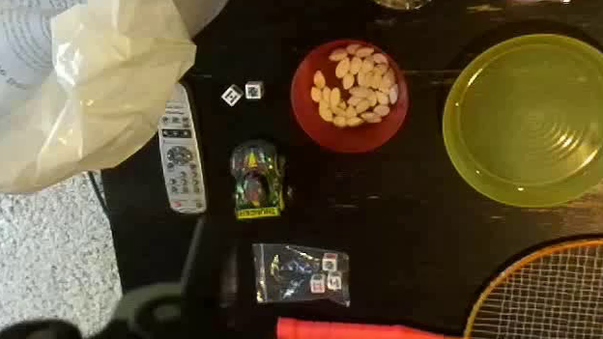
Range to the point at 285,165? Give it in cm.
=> 82.9 cm
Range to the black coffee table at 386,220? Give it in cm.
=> 83.0 cm
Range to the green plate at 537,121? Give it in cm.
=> 74.6 cm
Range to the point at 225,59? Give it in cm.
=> 79.2 cm
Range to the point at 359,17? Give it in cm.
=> 74.0 cm
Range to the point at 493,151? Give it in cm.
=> 77.0 cm
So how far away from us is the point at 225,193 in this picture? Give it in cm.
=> 86.0 cm
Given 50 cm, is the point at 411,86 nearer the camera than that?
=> no
